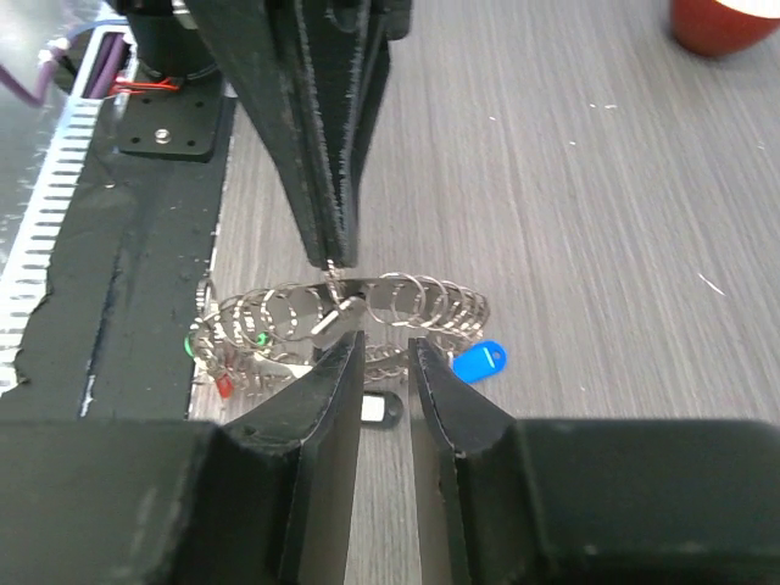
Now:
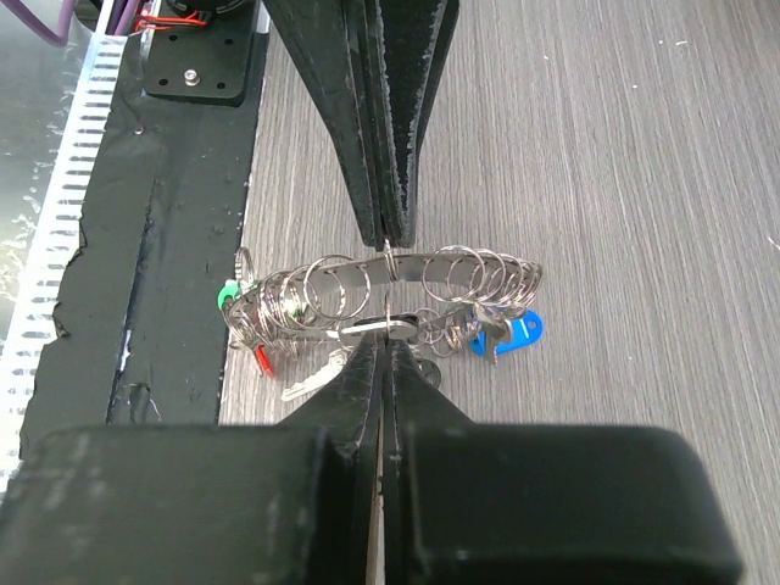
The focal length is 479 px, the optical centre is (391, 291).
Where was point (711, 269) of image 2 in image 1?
[651, 304]
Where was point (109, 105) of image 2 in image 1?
[81, 161]
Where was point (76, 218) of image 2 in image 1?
[43, 267]
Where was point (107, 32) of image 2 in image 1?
[83, 95]
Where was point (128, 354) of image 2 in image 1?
[90, 399]
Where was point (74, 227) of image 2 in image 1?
[41, 275]
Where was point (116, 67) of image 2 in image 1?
[90, 127]
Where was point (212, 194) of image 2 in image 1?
[180, 243]
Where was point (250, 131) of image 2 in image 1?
[218, 184]
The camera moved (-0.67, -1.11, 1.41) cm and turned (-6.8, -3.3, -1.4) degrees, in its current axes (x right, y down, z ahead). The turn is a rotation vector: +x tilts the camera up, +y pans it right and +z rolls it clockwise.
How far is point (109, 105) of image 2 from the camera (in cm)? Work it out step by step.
Match in image 1: (81, 161)
Lens distortion: small
Corrected for the turn = (81, 161) rotated by (6.8, 3.3, 1.4) degrees = (111, 96)
Shift in y = 96 − 105 = -9 px, too small to triangulate
Depth ≈ 33.0 cm
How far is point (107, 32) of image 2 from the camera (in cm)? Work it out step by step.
Match in image 1: (83, 95)
Lens distortion: small
Corrected for the turn = (83, 95) rotated by (6.8, 3.3, 1.4) degrees = (110, 26)
Shift in y = 26 − 32 = -6 px, too small to triangulate
Depth ≈ 35.3 cm
